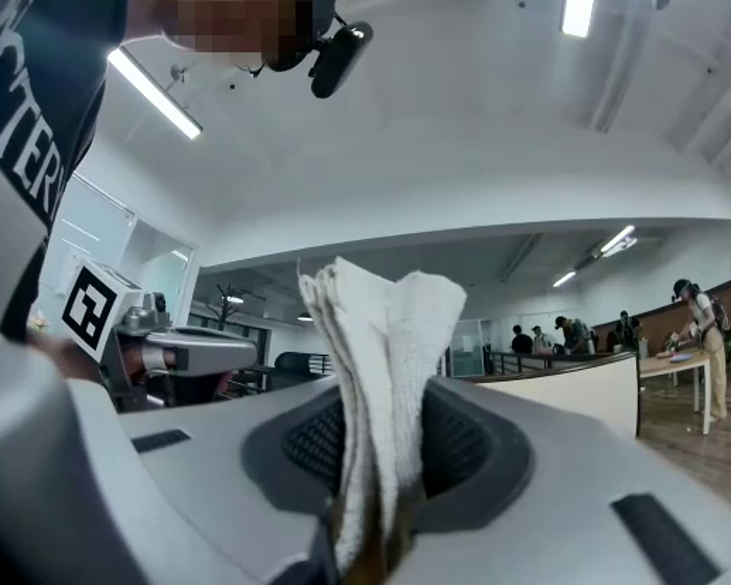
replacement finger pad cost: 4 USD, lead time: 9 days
Q1. Would pixel (x=328, y=180) be farther from the viewpoint than the cloth at (x=382, y=373)? True or false?
A1. True.

Q2. Does pixel (x=215, y=190) or pixel (x=286, y=187) sit farther from the camera?
A2. Pixel (x=215, y=190).

Q3. Which sits closer to the camera, pixel (x=371, y=143) or pixel (x=505, y=195), in this frame?
A3. Pixel (x=505, y=195).

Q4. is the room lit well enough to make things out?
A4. Yes, the ceiling strip lights are on and the room is easy to make out.

Q5. Of pixel (x=373, y=457) and pixel (x=330, y=242), which is a longer way from the camera?
A5. Pixel (x=330, y=242).

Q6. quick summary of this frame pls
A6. A gripper holds a folded whitish cloth upright in a large indoor room, with a person close by at the upper left and several people in the background at the right.

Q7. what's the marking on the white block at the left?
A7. It has a black and white square fiducial-style pattern.

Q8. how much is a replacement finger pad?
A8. 4 USD

